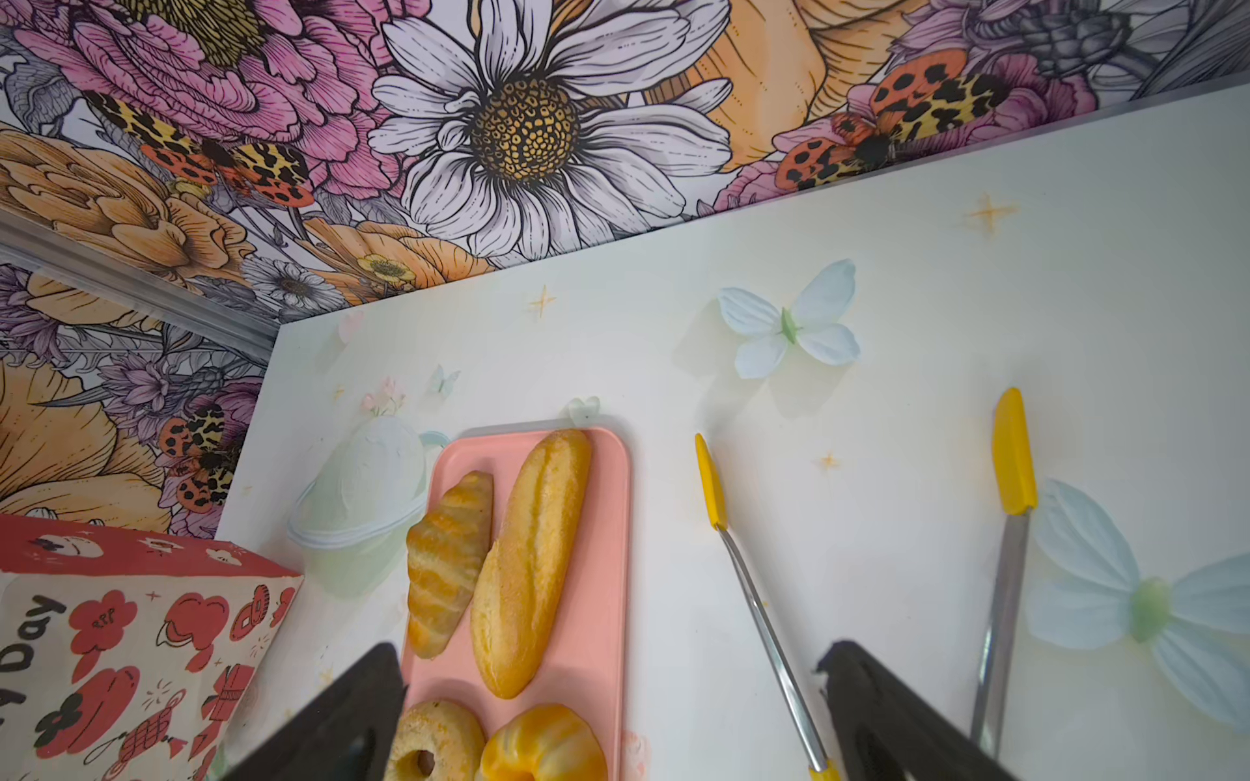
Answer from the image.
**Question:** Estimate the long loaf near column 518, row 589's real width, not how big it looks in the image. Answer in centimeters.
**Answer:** Probably around 6.5 cm.

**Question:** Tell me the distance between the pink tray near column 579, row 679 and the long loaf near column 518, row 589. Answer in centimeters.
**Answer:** Roughly 8.0 cm in a straight line.

